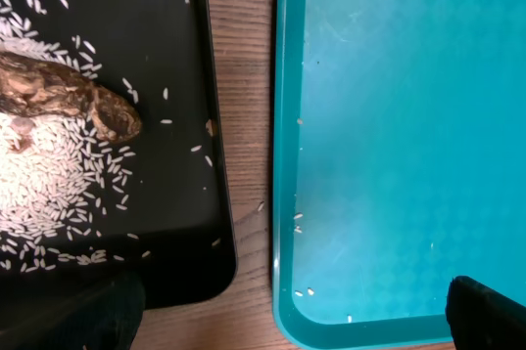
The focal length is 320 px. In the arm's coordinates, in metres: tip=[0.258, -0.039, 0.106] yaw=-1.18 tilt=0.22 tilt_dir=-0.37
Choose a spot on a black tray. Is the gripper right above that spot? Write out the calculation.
Black tray: pixel (149, 33)
Where the gripper would land: (267, 176)
Gap right in the image ≈ -0.062 m
Gap up in the image ≈ 0.083 m
Image right, in the arm's axes = (cos(yaw), sin(yaw)) = (cos(-1.18), sin(-1.18)) = (0.381, -0.925)
Image up, in the arm's axes = (-sin(yaw), cos(yaw)) = (0.925, 0.381)
Move = gap right × image right + gap up × image up = -0.062 × (0.381, -0.925) + 0.083 × (0.925, 0.381) = (0.053, 0.089) m
New position = tip + move = (0.258, -0.039) + (0.053, 0.089) = (0.311, 0.050) m
Length of the move = √(0.053² + 0.089²) = 0.104 m
Lined up (within 0.02 m)? 0.104 ≥ 0.02, so no
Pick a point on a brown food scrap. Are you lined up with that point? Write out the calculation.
Brown food scrap: pixel (33, 87)
Where the gripper would land: (267, 176)
Gap right in the image ≈ -0.109 m
Gap up in the image ≈ 0.056 m
Image right, in the arm's axes = (cos(yaw), sin(yaw)) = (cos(-1.18), sin(-1.18)) = (0.381, -0.925)
Image up, in the arm's axes = (-sin(yaw), cos(yaw)) = (0.925, 0.381)
Move = gap right × image right + gap up × image up = -0.109 × (0.381, -0.925) + 0.056 × (0.925, 0.381) = (0.010, 0.122) m
New position = tip + move = (0.258, -0.039) + (0.010, 0.122) = (0.268, 0.083) m
Length of the move = √(0.010² + 0.122²) = 0.122 m
Lined up (within 0.02 m)? 0.122 ≥ 0.02, so no
